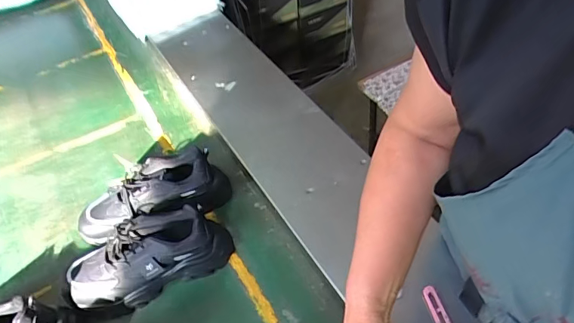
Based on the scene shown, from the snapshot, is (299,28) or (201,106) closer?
(201,106)

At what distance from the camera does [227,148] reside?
3.271ft

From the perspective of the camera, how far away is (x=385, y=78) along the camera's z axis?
135.2 cm

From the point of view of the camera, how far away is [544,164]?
271 millimetres

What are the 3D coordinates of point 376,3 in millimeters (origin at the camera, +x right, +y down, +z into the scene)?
(420, -742, 2020)

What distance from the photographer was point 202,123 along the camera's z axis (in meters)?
1.103

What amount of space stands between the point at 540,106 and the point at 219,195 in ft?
2.410

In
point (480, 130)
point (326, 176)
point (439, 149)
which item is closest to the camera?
point (480, 130)

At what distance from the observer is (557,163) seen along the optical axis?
0.265 m

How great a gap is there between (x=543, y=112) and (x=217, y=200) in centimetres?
73.1

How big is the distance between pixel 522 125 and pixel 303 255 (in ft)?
1.979

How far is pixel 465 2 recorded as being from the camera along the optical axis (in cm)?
27.8

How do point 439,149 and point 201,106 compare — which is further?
point 201,106

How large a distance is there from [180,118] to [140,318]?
566 millimetres

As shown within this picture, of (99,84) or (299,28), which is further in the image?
(299,28)

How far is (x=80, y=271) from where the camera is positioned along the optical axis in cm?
76.1

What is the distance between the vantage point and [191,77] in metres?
1.133

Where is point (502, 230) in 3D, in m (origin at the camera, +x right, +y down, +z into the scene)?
(0.158, 0.051, 0.316)

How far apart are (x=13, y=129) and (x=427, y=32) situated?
1171 millimetres

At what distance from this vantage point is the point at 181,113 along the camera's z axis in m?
1.174

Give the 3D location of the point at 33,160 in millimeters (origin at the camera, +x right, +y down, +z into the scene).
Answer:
(-643, -3, 1094)

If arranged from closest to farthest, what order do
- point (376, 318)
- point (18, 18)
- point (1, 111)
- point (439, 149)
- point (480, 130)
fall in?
1. point (480, 130)
2. point (376, 318)
3. point (439, 149)
4. point (1, 111)
5. point (18, 18)

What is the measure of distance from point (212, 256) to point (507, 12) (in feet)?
2.152
